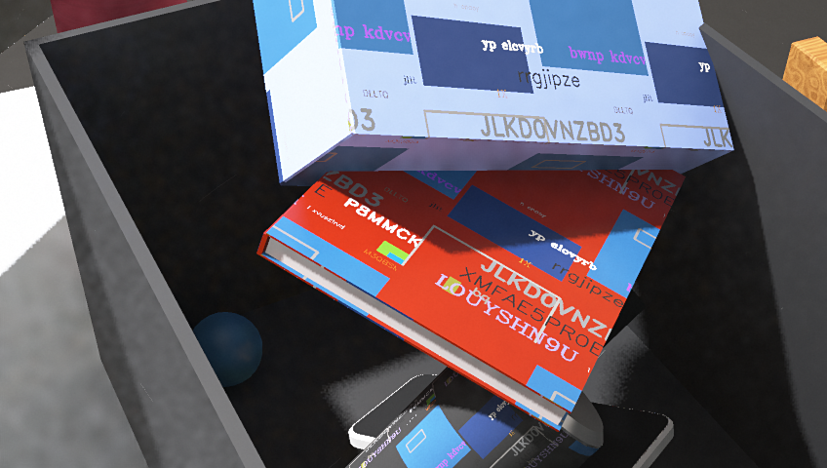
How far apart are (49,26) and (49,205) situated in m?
2.10

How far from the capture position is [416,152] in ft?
1.58

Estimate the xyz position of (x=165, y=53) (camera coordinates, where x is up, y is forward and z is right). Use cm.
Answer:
(9.1, 59.4, -12.5)

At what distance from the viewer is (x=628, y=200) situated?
54.5cm

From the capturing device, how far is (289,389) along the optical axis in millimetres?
683

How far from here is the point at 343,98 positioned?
449 mm

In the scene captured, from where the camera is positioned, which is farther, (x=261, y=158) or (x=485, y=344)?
(x=261, y=158)

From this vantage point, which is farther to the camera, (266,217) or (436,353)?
(266,217)

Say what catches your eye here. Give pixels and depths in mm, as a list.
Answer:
- ball (230, 346): 658 mm

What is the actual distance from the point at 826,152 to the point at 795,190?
3.1 cm

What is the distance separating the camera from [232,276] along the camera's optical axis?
70.7 centimetres

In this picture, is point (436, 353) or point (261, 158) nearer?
point (436, 353)

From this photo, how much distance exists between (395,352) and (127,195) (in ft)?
0.60

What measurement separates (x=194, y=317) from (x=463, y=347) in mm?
317

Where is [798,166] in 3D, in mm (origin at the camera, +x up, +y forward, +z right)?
(31, 540, 176)

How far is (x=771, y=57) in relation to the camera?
8.812 feet

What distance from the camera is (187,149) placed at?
0.64 m

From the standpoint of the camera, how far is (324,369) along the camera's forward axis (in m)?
0.69
